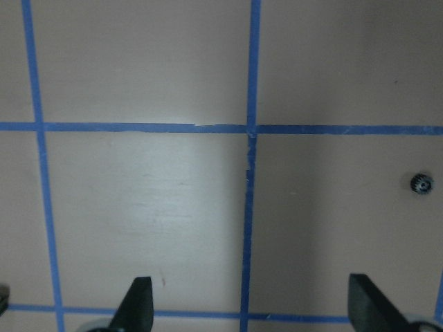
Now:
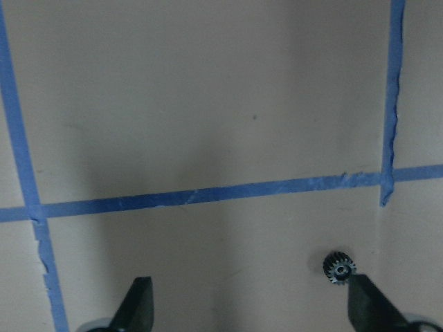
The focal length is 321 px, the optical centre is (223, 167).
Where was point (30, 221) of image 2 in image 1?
[247, 134]
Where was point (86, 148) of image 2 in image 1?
[290, 92]
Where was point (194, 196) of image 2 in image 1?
[349, 129]
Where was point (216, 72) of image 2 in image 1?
[377, 53]
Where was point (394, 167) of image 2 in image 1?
out of view
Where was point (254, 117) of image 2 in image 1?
[395, 83]
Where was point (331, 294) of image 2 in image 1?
[425, 208]
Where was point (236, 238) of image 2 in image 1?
[369, 161]
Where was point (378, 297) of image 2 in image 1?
on the gripper
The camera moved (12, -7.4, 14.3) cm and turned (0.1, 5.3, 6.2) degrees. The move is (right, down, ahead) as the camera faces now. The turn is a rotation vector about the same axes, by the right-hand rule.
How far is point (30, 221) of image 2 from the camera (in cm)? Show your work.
Match in image 1: (247, 134)
Lens distortion: small
Corrected for the turn = (247, 134) rotated by (-0.1, -5.3, -6.2) degrees = (214, 134)
Disparity in x = 214 - 30 = 184 px
Pixels from centre = 214 - 223 = -9 px
Depth = (focal length · move right - pixels from centre · move ahead) / disparity = (321 · 12 - (-9) · 14.3) / 184 = (3852 - (-128.7)) / 184 = 3980.7 / 184 = 21.6 cm
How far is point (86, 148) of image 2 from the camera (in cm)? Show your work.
Match in image 1: (290, 92)
Lens distortion: small
Corrected for the turn = (290, 92) rotated by (-0.1, -5.3, -6.2) degrees = (251, 88)
Disparity in x = 251 - 86 = 165 px
Pixels from centre = 251 - 223 = 28 px
Depth = (focal length · move right - pixels from centre · move ahead) / disparity = (321 · 12 - 28 · 14.3) / 165 = (3852 - 400.4) / 165 = 3451.6 / 165 = 20.9 cm
